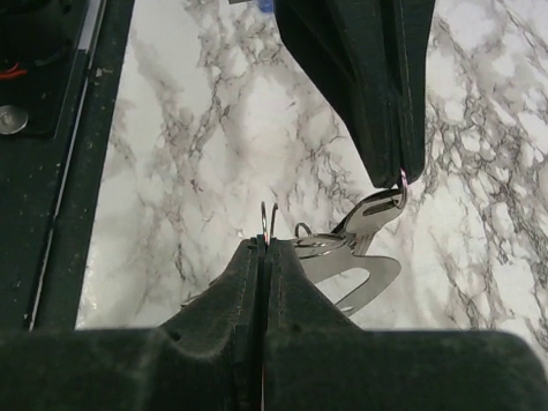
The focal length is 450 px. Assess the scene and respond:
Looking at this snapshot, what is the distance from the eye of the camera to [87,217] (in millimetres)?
359

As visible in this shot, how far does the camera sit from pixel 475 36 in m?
0.564

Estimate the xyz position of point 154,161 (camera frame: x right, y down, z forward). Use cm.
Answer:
(-10.3, -3.8, 39.0)

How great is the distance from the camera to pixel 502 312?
37.5cm

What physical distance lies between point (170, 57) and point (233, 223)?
0.639 ft

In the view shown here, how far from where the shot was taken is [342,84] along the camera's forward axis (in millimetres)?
160

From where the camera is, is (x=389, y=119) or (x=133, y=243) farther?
(x=133, y=243)

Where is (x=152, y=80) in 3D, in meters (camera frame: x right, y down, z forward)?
(-0.116, -0.120, 0.434)

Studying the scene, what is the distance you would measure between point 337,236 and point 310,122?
0.944 ft

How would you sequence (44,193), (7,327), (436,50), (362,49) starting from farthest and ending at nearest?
(436,50) > (44,193) > (7,327) > (362,49)

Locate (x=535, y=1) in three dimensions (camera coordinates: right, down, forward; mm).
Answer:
(385, -300, 637)

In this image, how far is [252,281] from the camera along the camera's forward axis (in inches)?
4.10

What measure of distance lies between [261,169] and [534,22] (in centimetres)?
48.2

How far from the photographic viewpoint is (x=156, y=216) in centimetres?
36.5

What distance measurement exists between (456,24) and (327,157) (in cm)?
30.3

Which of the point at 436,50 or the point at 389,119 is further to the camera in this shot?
the point at 436,50

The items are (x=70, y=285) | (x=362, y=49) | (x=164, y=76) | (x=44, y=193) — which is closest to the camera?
(x=362, y=49)

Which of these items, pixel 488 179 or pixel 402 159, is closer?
pixel 402 159

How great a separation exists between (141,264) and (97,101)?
170mm

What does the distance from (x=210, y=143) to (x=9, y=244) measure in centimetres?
17.6

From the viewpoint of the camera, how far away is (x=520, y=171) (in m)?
0.460

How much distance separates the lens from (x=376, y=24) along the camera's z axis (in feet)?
0.422

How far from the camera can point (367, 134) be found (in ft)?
0.481
